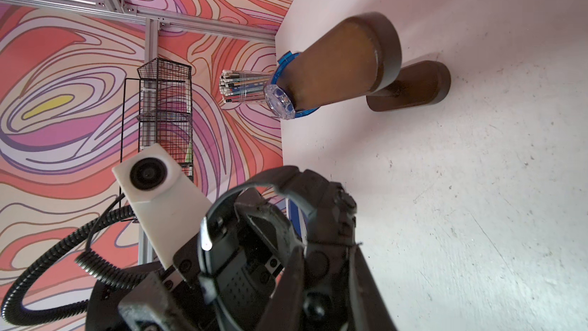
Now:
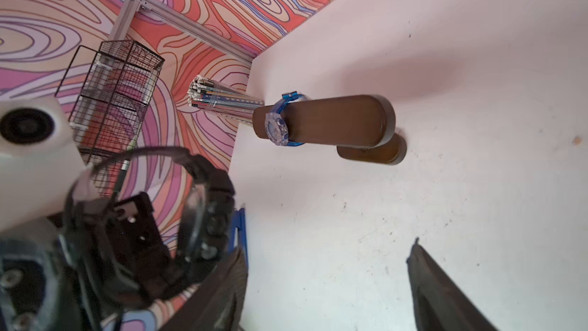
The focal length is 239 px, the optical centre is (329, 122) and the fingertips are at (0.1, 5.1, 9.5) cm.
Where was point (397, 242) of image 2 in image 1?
[460, 197]
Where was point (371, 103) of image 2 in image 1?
[354, 28]
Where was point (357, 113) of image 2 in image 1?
[344, 51]
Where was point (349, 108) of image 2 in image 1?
[334, 48]
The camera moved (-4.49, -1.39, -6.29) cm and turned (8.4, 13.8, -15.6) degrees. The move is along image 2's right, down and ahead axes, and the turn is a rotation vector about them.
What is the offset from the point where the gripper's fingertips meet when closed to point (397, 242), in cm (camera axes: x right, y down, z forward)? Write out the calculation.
Match in image 1: (460, 197)
Lens distortion: small
Without the rotation = (460, 197) rotated by (-8.4, -13.8, 15.6) degrees = (371, 254)
Parallax in x = 371 - 397 = -26 px
Pixels from centre = 371 - 329 = 42 px
Depth = (focal length * move right - pixels from centre * move ahead) / parallax = (239 * (-4.49) - 42 * (-6.29)) / (-26) = (-1073.11 - (-264.18)) / (-26) = -808.93 / (-26) = 31.1 cm
Right of the camera ≈ 8.9 cm
Down from the camera ≈ 14.6 cm
From the fingertips = (right, down, depth) - fingertips = (8.9, 14.6, 31.1) - (0.1, 5.1, 9.5) = (8.8, 9.5, 21.6) cm
Between the fingers? no
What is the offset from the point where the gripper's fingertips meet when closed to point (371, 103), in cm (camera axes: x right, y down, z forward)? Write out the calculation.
Match in image 1: (354, 28)
Lens distortion: small
Without the rotation = (354, 28) rotated by (-8.4, -13.8, 15.6) degrees = (316, 69)
Parallax in x = 316 - 371 = -55 px
Pixels from centre = 316 - 329 = -13 px
Depth = (focal length * move right - pixels from centre * move ahead) / parallax = (239 * (-4.49) - (-13) * (-6.29)) / (-55) = (-1073.11 - 81.77) / (-55) = -1154.88 / (-55) = 21.0 cm
Right of the camera = (x - centre x) * depth / focal length = (371 - 329) * 21.0 / 239 = 3.7 cm
Down from the camera = (y - centre y) * depth / focal length = (103 - 122) * 21.0 / 239 = -1.7 cm
From the fingertips = (right, down, depth) - fingertips = (3.7, -1.7, 21.0) - (0.1, 5.1, 9.5) = (3.6, -6.8, 11.5) cm
Between the fingers? no
